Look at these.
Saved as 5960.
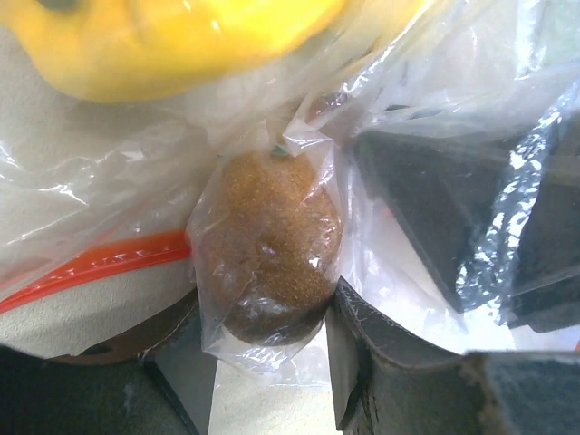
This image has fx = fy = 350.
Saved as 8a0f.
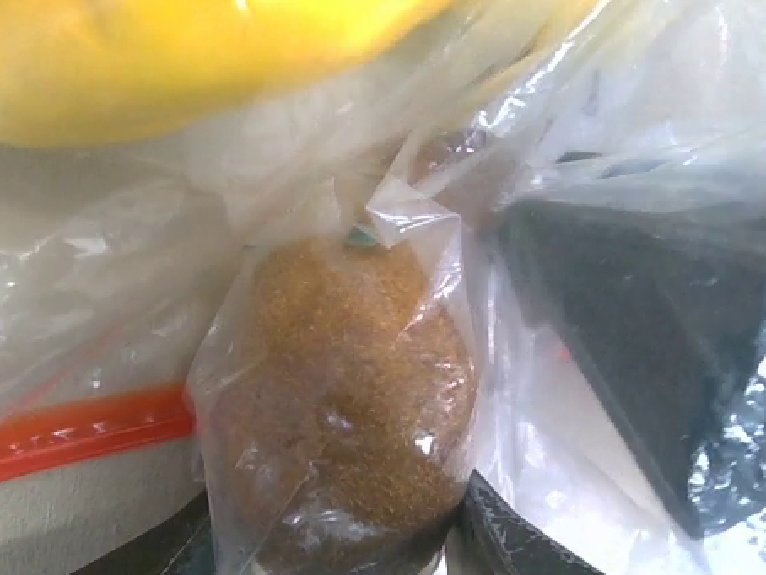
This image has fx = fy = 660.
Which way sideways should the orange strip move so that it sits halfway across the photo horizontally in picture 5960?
right

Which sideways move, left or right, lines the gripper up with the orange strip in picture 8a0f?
left

